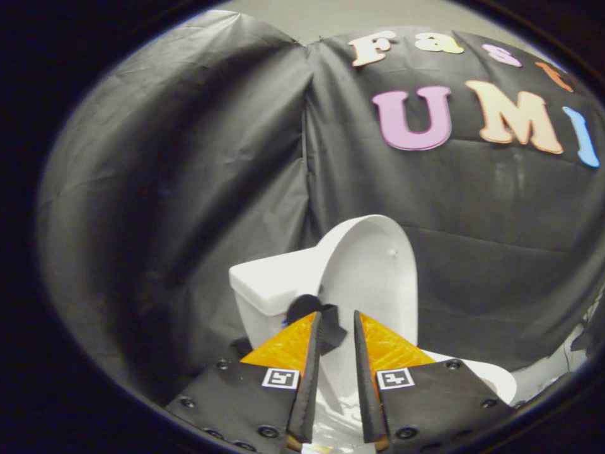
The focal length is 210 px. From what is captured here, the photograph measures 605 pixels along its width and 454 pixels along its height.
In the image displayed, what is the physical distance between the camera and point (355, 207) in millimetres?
799

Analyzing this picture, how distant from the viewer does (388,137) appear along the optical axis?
667 millimetres

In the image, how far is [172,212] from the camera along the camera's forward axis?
1.625ft

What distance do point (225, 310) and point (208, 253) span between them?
0.191 metres

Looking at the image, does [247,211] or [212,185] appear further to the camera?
[247,211]

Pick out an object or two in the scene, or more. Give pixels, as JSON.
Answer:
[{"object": "white toilet lid", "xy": [377, 271]}, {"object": "white tank", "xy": [270, 280]}]

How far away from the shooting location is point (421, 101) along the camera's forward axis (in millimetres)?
523

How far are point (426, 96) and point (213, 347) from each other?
111.5cm

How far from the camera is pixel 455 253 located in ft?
1.755

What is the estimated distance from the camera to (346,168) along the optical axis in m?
0.800

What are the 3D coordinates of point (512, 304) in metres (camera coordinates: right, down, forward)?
(0.689, 0.303, 0.369)

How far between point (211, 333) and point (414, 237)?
2.379 feet

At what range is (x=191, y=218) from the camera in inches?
20.85

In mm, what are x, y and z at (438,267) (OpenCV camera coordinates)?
(463, 161, 584)

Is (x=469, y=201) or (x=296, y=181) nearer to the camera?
(x=469, y=201)

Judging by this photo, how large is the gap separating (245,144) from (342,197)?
0.443 metres

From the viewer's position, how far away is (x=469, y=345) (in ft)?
1.551
